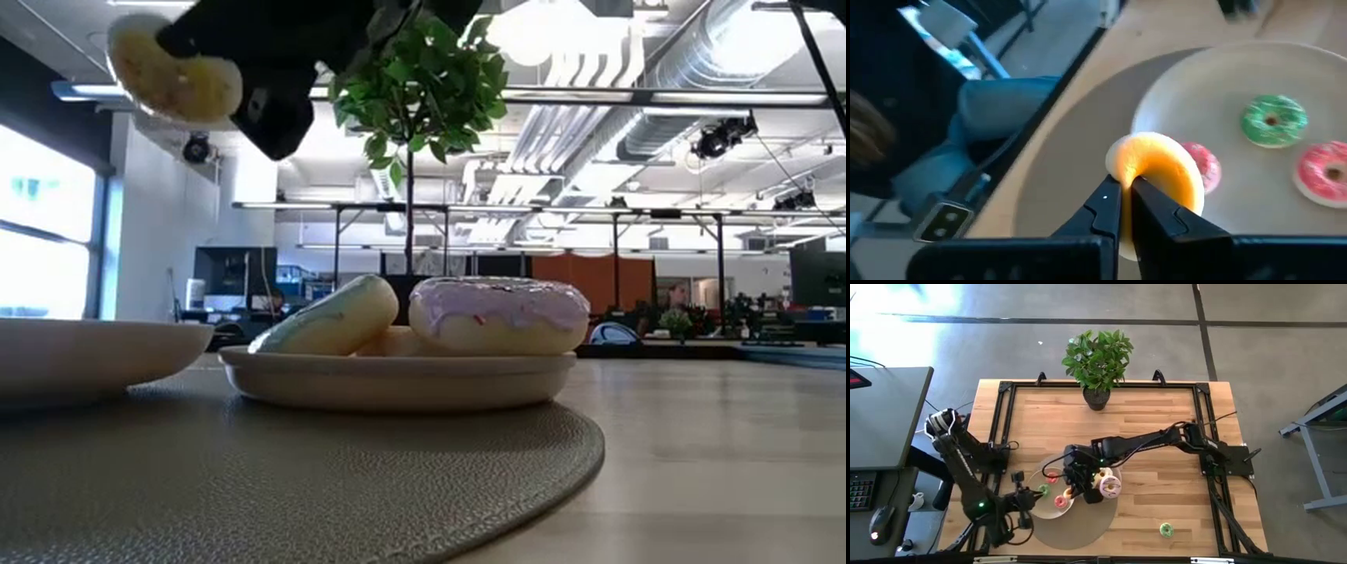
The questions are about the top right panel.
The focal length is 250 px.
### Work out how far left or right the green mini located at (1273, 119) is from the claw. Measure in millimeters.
right by 139 mm

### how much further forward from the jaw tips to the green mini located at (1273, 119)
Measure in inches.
4.5 in

